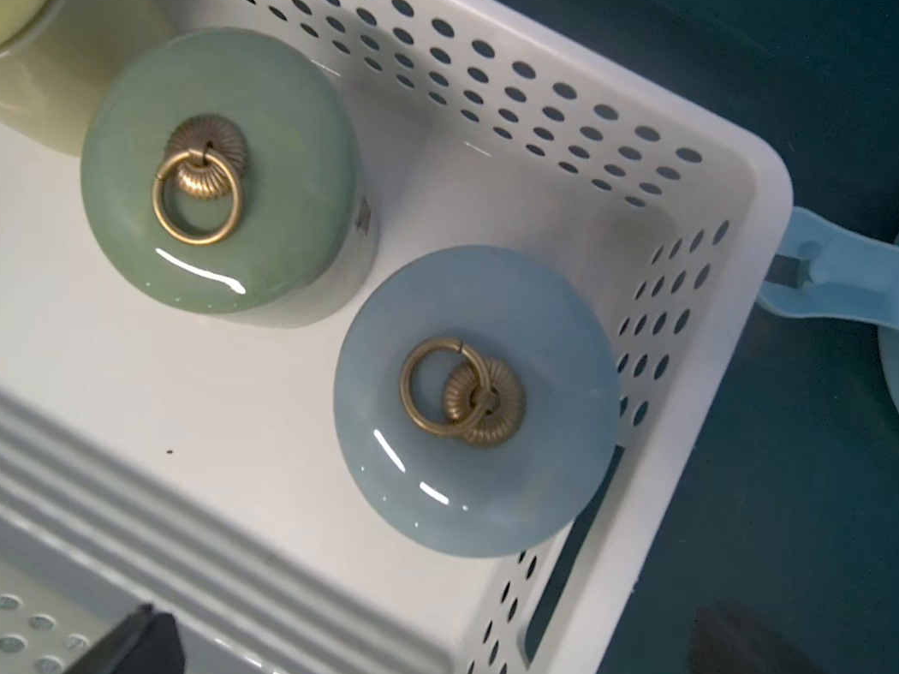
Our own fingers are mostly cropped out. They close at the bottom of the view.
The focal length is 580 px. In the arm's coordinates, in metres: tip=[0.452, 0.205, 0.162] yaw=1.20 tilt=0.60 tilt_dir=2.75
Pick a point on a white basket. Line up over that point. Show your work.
White basket: at (17, 451)
Going straight down, the gripper lands at: (440, 560)
Gap right in the picture: about -0.174 m
Gap up in the picture: about 0.020 m
Picture right, in the arm's axes = (cos(yaw), sin(yaw)) = (cos(1.20), sin(1.20)) = (0.362, 0.932)
Picture up, in the arm's axes = (-sin(yaw), cos(yaw)) = (-0.932, 0.362)
Move = gap right * picture right + gap up * picture up = -0.174 * (0.362, 0.932) + 0.020 * (-0.932, 0.362) = (-0.082, -0.155) m
New position = tip + move = (0.452, 0.205) + (-0.082, -0.155) = (0.370, 0.050) m
Length of the move = sqrt((-0.082)^2 + (-0.155)^2) = 0.175 m
Lined up before the move (within 0.02 m)? 0.175 >= 0.02, so no
